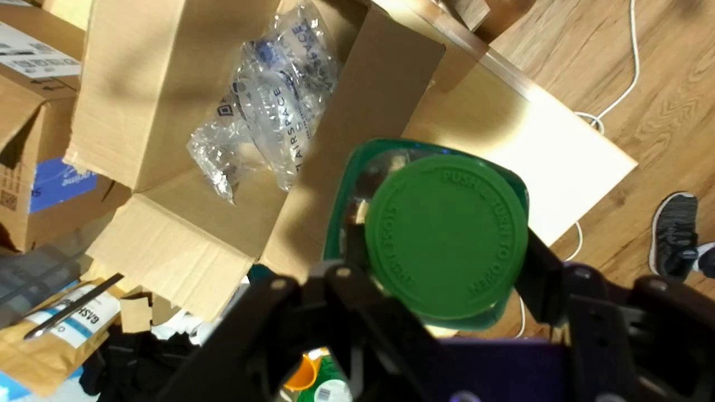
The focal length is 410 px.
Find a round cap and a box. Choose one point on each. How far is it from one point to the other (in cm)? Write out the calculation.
Round cap: at (447, 234), depth ≈ 13.9 cm
Box: at (168, 253), depth ≈ 45.9 cm
Difference in the image plane ≈ 24.9 cm
Depth difference = 45.9 - 13.9 = 32.0 cm
Straight-line distance = sqrt(difference in the image plane^2 + depth difference^2) = sqrt(24.9^2 + 32.0^2) = 40.5 cm
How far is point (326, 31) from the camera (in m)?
0.59
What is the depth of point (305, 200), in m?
0.43
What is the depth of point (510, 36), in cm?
126.9
